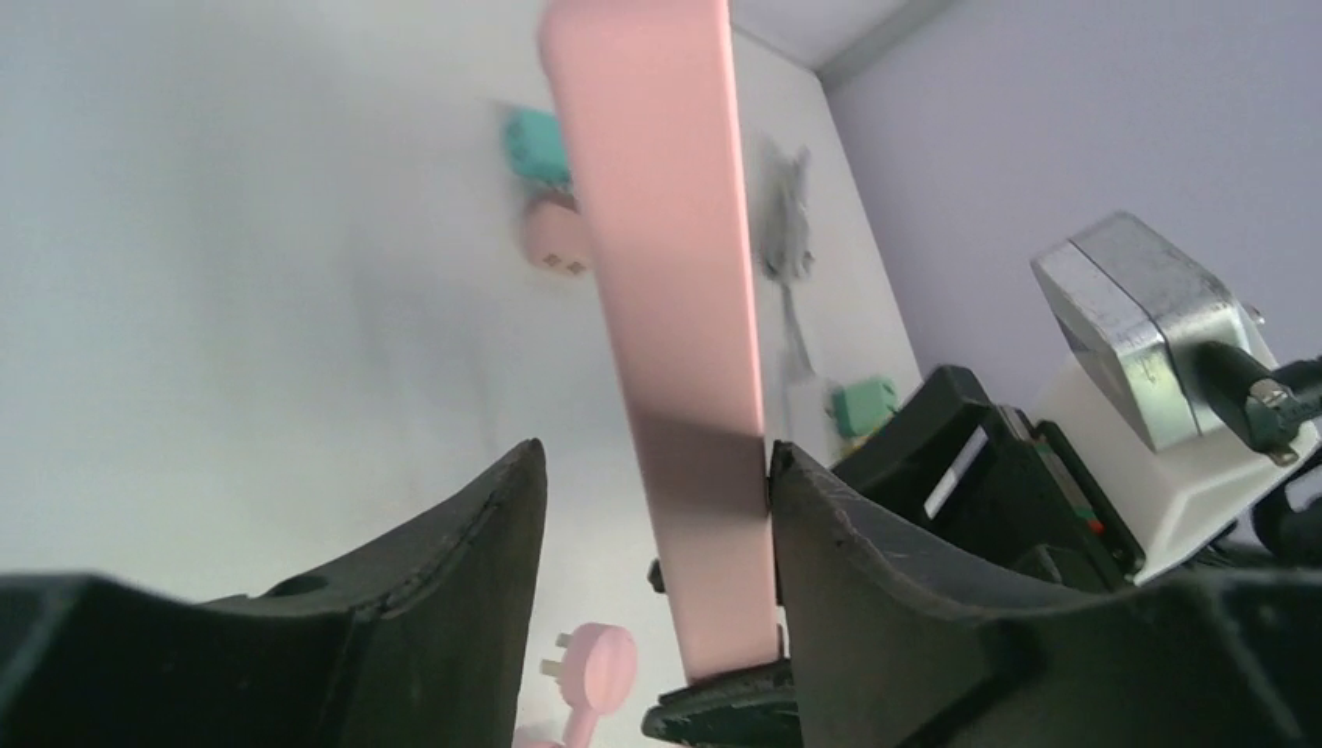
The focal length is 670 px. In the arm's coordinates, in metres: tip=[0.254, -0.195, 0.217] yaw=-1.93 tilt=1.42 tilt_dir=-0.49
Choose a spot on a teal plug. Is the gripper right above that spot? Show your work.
Teal plug: at (535, 144)
Spot straight below the gripper: (657, 456)
Offset right in the picture: about 0.053 m (measured parallel to the ground, though from here the point appears left of the landing spot)
Offset up in the picture: about 0.282 m
Picture right, in the arm's axes = (cos(yaw), sin(yaw)) = (cos(-1.93), sin(-1.93)) = (-0.352, -0.936)
Picture up, in the arm's axes = (-sin(yaw), cos(yaw)) = (0.936, -0.352)
Move = offset right * picture right + offset up * picture up = 0.053 * (-0.352, -0.936) + 0.282 * (0.936, -0.352) = (0.245, -0.149) m
Goal = tip + move = (0.254, -0.195) + (0.245, -0.149) = (0.499, -0.344) m
Length of the move = sqrt(0.245^2 + (-0.149)^2) = 0.287 m
Lined up (within 0.02 m)? 0.287 >= 0.02, so no
